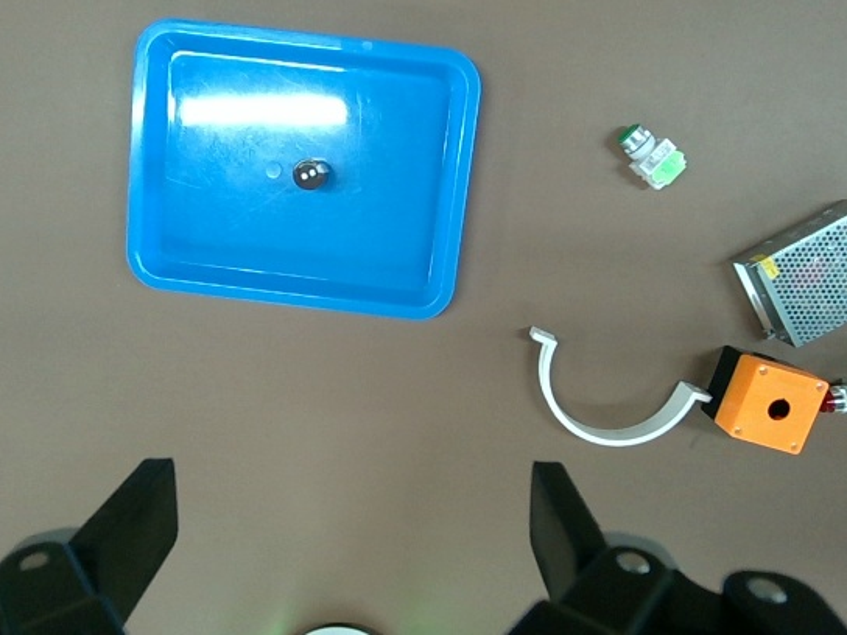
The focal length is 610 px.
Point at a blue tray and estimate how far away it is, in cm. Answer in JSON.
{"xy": [238, 105], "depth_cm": 60.4}
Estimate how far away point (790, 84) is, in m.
0.585
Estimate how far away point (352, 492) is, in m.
0.675
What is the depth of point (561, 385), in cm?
64.5
